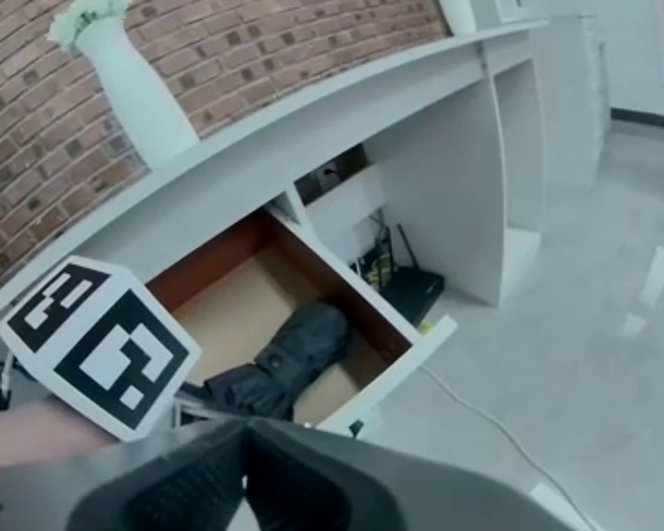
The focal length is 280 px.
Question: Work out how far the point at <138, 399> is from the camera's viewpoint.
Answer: I'd estimate 10.0 centimetres.

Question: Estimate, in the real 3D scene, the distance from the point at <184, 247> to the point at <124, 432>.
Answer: Estimated: 21.0 centimetres.

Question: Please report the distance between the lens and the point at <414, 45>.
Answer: About 110.2 centimetres.

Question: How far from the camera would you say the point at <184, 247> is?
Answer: It's roughly 26.4 centimetres from the lens.

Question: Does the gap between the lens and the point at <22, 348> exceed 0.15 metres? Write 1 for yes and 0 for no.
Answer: 0

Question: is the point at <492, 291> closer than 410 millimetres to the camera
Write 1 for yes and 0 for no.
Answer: 0

